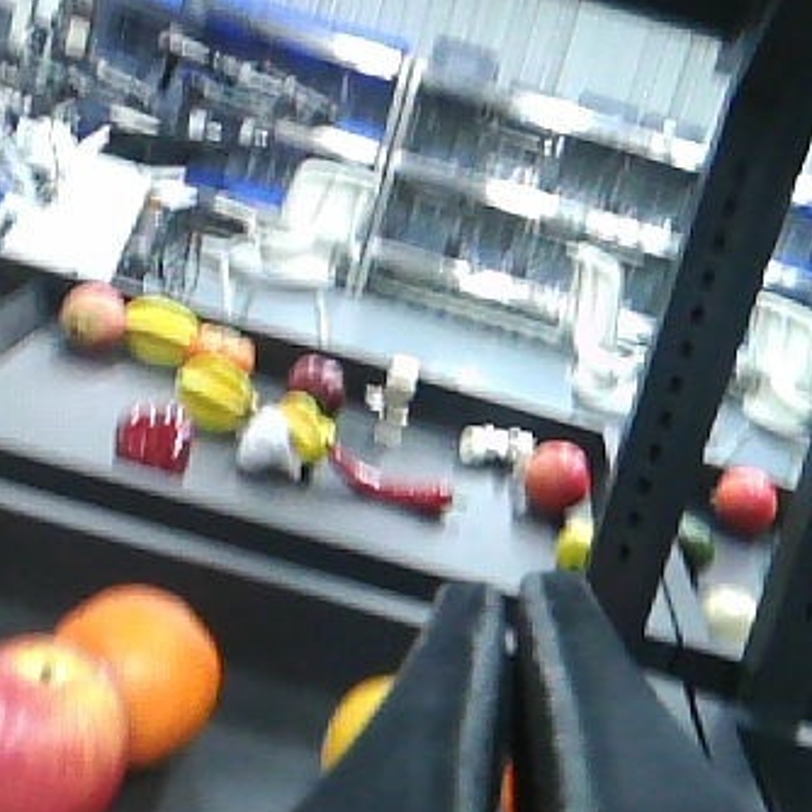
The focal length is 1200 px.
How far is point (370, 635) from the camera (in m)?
0.82
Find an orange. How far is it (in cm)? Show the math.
Position in the image: (139, 664)
Endpoints: (108, 589), (191, 737)
Apparent size = sqrt((191 - 108)^2 + (737 - 589)^2) = 170 px
Real size ≈ 9.8 cm
Distance = focal length * real size / apparent size = 1200 * 9.8 / 170 = 69.2 cm
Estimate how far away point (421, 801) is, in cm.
7.8
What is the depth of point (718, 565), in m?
1.39
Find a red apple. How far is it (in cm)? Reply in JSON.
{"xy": [20, 745], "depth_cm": 54.6}
